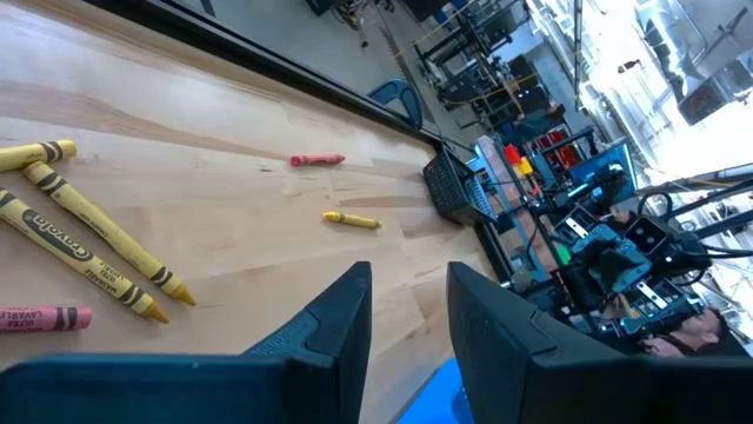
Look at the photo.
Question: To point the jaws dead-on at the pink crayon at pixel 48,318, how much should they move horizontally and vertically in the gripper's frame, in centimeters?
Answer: It's 13.5 centimeters to the left and 3.0 centimeters down.

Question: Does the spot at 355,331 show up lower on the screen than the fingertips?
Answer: Yes.

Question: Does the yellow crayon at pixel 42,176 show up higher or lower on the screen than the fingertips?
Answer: In the image, the yellow crayon at pixel 42,176 appears higher than the fingertips.

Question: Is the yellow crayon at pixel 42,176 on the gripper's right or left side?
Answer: Confirmed: left.

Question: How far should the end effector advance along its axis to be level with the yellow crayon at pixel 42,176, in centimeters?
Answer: Roughly 6.3 centimeters.

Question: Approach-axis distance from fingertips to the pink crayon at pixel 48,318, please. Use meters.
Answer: 0.024 meters in the pointing direction.

